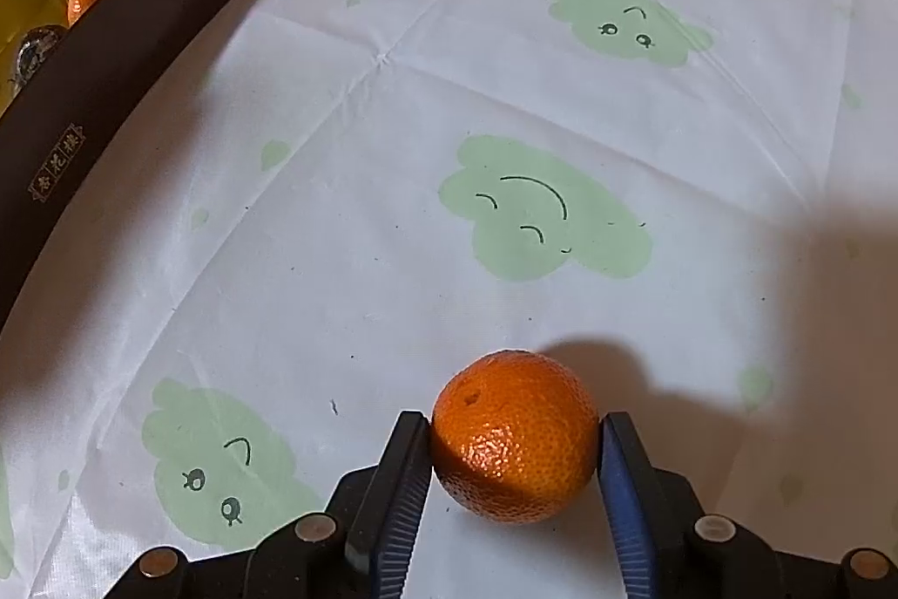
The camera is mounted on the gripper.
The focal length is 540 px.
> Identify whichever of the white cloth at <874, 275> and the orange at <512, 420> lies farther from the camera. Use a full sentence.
Given the white cloth at <874, 275> and the orange at <512, 420>, the farther one from the lens is the white cloth.
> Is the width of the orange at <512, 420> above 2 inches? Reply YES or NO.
NO
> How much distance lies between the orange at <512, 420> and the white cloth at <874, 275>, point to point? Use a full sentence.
distance from the orange at <512, 420> to the white cloth at <874, 275> is roughly 0.135 meters
